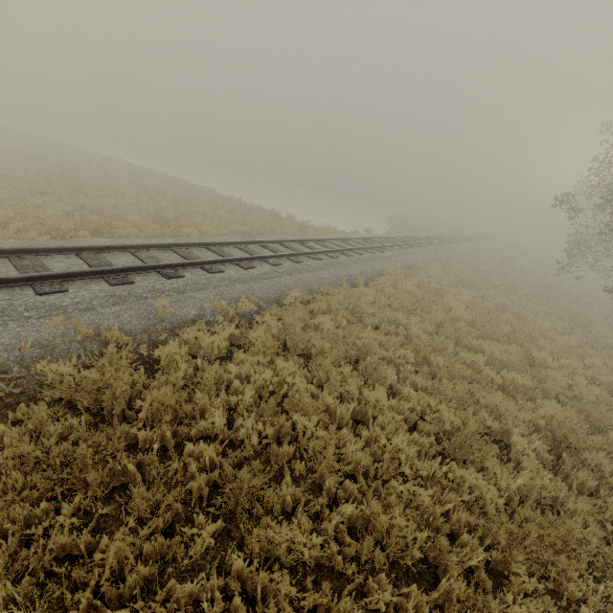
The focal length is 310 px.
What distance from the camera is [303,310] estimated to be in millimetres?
7961

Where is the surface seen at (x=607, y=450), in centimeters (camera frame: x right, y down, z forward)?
(542, 259, 552)

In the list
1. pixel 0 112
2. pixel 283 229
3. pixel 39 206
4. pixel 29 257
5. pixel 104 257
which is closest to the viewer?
pixel 29 257

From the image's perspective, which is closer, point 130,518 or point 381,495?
point 130,518

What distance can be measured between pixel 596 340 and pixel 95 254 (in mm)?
17905

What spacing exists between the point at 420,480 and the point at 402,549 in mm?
1012

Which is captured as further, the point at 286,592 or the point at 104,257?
the point at 104,257

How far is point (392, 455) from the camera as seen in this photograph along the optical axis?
4.54 m

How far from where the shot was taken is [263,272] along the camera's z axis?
9586 mm

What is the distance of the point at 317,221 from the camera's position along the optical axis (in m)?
28.4

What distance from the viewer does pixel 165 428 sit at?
4.11 metres

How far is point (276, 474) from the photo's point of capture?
4215 millimetres

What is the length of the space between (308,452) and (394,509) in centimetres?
125

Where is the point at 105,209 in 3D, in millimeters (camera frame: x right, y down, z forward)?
(-7938, -3846, 12125)

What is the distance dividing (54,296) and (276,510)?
17.8 feet

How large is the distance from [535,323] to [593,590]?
10.1 metres

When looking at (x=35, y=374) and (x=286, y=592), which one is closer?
(x=286, y=592)

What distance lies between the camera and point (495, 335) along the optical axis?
9656mm

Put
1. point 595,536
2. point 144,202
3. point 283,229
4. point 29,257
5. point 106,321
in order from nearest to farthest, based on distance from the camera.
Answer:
point 595,536 → point 106,321 → point 29,257 → point 144,202 → point 283,229

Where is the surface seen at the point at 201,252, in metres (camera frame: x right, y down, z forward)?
(-3.38, -1.74, 9.88)

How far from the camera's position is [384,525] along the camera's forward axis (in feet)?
11.8

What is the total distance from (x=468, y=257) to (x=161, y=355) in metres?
24.6

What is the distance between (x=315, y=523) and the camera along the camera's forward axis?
344cm
